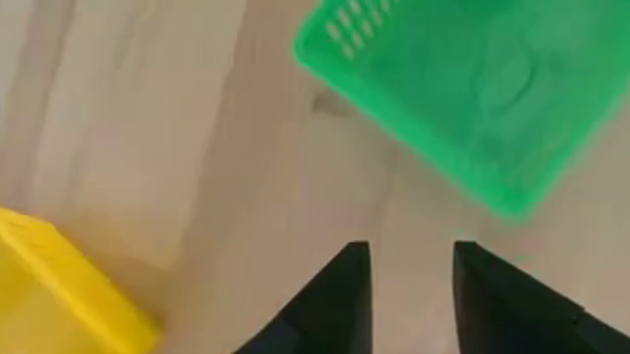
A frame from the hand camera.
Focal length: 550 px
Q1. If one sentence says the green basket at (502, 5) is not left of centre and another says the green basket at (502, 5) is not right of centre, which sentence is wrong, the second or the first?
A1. The second.

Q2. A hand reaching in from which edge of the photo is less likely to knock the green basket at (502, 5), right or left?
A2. Left.

